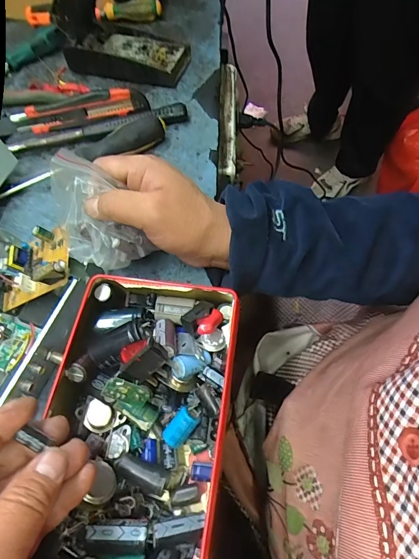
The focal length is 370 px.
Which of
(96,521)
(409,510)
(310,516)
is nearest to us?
(409,510)

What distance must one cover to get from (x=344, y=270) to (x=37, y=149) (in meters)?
0.380

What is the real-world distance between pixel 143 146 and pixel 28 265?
0.191 m

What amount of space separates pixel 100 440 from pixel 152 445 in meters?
0.039

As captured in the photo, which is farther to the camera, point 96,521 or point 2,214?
point 2,214

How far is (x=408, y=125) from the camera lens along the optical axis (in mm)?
1174

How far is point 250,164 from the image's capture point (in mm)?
1521

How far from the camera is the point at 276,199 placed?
344mm

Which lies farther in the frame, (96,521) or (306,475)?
(306,475)

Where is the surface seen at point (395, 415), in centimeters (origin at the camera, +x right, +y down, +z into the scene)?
(9.5, 6.9, 18.9)

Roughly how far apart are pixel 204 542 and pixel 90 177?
270mm

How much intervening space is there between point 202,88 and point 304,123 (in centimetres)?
117.0

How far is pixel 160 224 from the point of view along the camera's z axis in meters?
0.293

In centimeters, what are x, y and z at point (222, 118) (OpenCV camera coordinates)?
(1.8, -22.1, 50.9)

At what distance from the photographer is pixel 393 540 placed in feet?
0.585

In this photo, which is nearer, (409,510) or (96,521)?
(409,510)

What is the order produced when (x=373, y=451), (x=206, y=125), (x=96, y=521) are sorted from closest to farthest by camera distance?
(x=373, y=451), (x=96, y=521), (x=206, y=125)

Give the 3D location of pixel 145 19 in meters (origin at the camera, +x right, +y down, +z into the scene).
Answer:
(-0.101, -0.409, 0.585)

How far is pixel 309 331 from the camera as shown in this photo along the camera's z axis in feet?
1.569

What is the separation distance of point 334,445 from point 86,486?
18.6cm

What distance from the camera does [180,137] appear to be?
455mm

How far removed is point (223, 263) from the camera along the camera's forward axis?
0.349m

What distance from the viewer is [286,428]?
1.079 ft
